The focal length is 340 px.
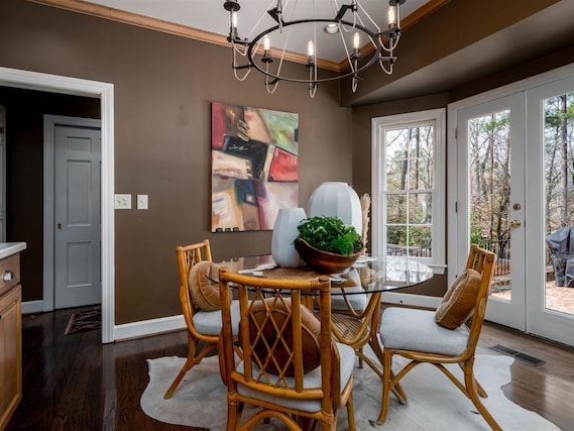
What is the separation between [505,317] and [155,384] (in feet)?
9.76

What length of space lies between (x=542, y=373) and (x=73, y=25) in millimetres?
4285

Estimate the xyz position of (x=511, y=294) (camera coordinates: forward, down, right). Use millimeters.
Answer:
(3018, 713, 2041)

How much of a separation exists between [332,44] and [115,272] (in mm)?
3001

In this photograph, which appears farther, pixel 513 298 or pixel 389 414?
pixel 513 298

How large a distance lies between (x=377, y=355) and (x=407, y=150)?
2598 mm

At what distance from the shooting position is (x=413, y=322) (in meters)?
1.78

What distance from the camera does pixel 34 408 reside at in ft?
6.26

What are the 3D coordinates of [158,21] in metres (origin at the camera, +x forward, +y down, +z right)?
(3.03, -1.71, -1.13)

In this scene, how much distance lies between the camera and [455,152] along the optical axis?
3493 millimetres

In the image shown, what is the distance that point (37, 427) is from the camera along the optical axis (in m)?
1.74

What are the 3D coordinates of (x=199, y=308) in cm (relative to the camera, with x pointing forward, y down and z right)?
(201, 55, -51)

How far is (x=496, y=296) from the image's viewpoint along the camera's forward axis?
3.14 metres

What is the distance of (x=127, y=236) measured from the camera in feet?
9.76

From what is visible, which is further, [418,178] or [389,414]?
[418,178]

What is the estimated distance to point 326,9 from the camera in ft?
9.40

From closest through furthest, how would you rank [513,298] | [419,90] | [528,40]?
[528,40], [513,298], [419,90]

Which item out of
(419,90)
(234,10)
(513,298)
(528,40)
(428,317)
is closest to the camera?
(234,10)

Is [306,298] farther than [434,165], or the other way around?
[434,165]

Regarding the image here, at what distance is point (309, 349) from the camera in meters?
1.14

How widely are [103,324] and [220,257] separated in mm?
1119

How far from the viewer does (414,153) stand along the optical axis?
3.86 metres

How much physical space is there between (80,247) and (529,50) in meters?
4.85
